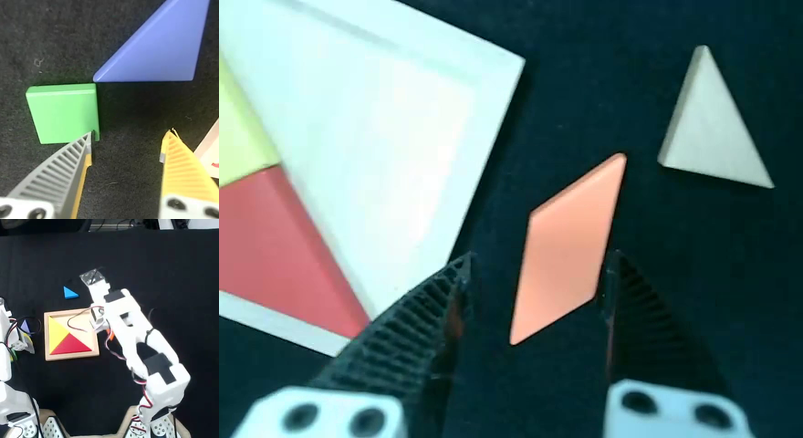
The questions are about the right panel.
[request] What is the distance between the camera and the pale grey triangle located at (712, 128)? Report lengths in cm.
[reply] 12.8
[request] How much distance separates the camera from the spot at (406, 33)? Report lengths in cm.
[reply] 12.5
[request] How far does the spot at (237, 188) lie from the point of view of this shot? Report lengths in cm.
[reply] 13.9
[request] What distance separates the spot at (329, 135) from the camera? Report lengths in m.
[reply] 0.137
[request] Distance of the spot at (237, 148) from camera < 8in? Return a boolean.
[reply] true
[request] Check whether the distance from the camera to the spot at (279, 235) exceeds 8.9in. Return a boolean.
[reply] false
